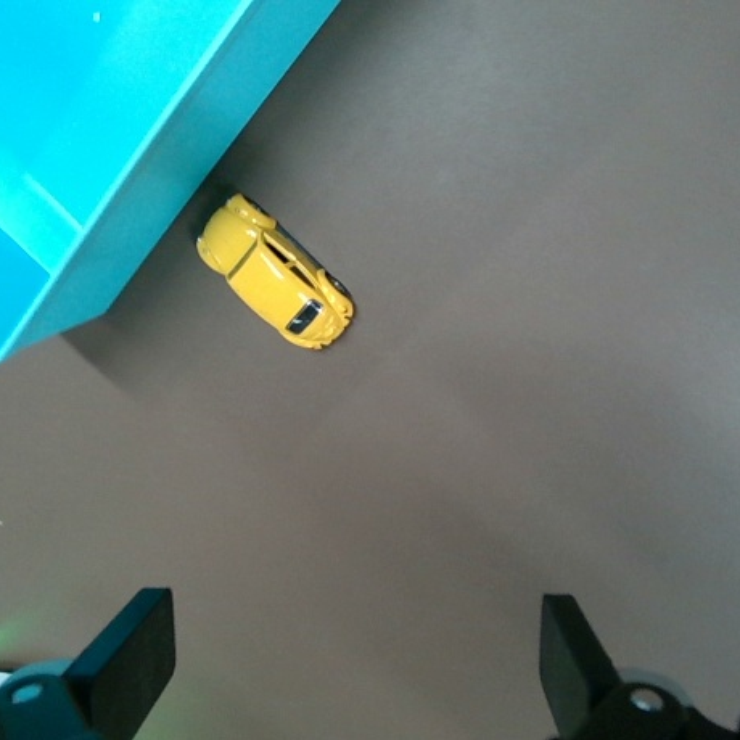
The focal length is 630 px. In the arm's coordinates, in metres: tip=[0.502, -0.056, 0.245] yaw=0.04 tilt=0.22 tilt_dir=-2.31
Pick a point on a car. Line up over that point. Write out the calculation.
Car: at (272, 295)
Going straight down, the gripper lands at: (442, 395)
Gap right in the image: about -0.097 m
Gap up in the image: about 0.069 m
Image right, in the arm's axes = (cos(yaw), sin(yaw)) = (cos(0.04), sin(0.04)) = (0.999, 0.040)
Image up, in the arm's axes = (-sin(yaw), cos(yaw)) = (-0.040, 0.999)
Move = gap right * image right + gap up * image up = -0.097 * (0.999, 0.040) + 0.069 * (-0.040, 0.999) = (-0.100, 0.065) m
New position = tip + move = (0.502, -0.056) + (-0.100, 0.065) = (0.402, 0.009) m
Distance to move = sqrt((-0.100)^2 + 0.065^2) = 0.119 m
Lined up to begin with (within 0.02 m)? 0.119 >= 0.02, so no
